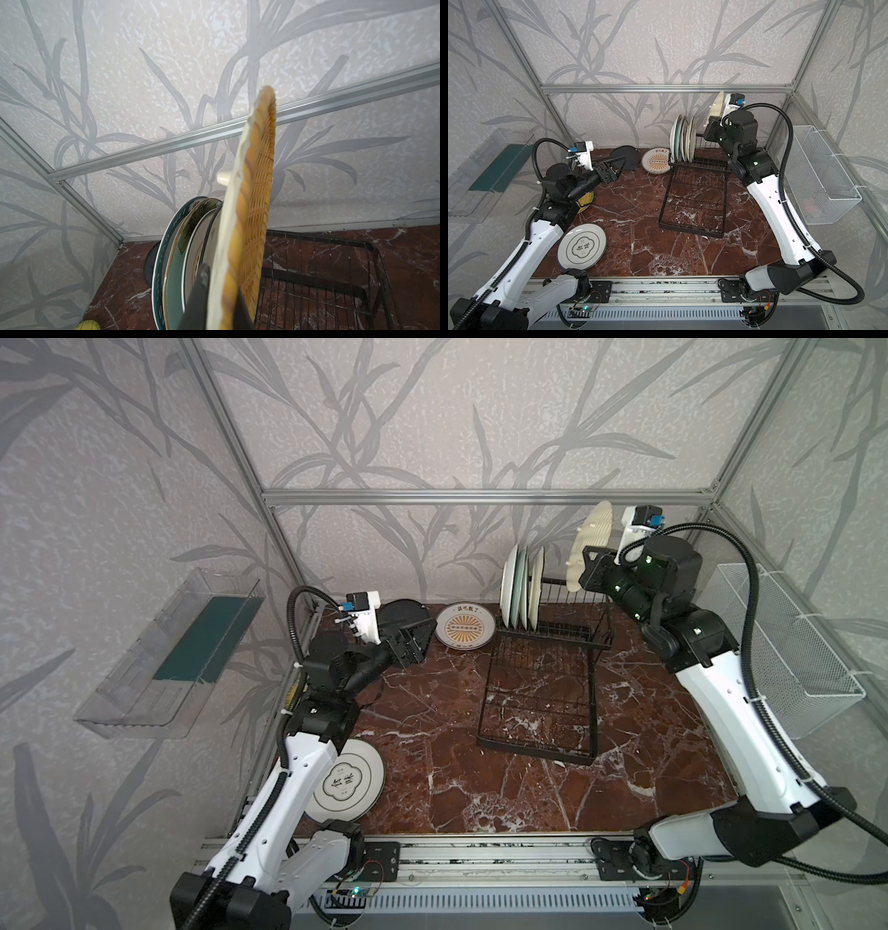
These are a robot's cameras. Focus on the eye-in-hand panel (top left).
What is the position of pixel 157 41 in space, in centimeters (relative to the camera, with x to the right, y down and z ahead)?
(-13.0, -23.8, 38.0)

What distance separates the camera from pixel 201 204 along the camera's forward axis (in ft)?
0.919

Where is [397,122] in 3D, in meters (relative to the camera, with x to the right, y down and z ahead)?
(0.371, -0.083, 0.405)

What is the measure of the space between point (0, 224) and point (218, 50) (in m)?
0.790

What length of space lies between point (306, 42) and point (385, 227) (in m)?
0.507

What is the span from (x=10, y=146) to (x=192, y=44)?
0.692 metres

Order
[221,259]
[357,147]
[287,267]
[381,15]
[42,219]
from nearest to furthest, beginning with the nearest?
[221,259] → [381,15] → [357,147] → [287,267] → [42,219]

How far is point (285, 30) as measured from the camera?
340mm

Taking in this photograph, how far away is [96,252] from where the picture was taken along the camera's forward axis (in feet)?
2.603

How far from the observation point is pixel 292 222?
2.039 ft

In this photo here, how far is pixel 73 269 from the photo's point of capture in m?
0.702

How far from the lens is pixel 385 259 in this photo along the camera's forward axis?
18.65 inches

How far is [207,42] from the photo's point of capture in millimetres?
368

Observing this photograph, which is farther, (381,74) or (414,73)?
(381,74)

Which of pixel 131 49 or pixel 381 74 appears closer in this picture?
pixel 381 74

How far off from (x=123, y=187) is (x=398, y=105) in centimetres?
79.3

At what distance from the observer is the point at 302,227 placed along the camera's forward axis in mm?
611

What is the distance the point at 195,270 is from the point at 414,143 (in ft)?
1.709

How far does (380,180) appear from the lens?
0.492 metres

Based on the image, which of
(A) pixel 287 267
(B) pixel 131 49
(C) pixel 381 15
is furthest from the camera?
(A) pixel 287 267

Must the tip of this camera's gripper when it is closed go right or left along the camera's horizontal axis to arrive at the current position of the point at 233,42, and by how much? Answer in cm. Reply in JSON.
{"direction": "right", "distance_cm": 3.0}

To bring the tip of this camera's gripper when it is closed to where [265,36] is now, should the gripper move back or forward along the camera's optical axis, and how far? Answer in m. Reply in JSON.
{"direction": "forward", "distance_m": 0.255}

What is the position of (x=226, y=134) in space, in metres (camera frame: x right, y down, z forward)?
(0.014, -0.064, 0.434)

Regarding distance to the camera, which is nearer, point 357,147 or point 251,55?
point 251,55

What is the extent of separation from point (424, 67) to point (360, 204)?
0.342m

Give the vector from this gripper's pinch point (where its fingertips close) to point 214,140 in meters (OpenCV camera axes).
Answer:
(-0.010, -0.105, 0.353)

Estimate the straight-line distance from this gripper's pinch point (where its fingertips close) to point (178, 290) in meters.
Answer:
0.155
